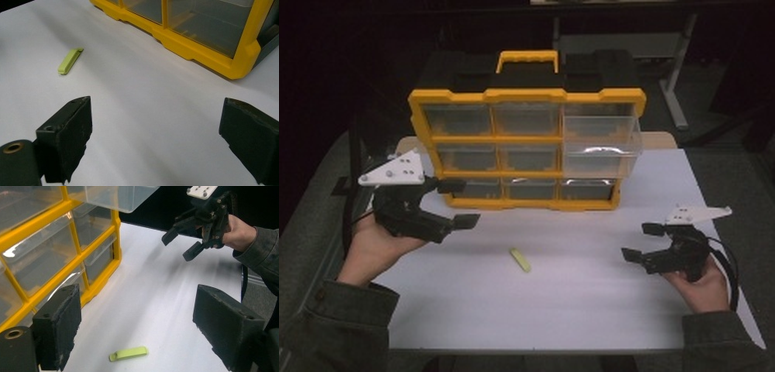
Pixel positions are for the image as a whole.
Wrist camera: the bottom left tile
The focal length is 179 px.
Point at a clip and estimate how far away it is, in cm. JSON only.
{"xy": [129, 354], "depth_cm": 31.0}
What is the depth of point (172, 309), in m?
0.386
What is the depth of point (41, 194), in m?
0.218
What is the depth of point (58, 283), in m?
0.292
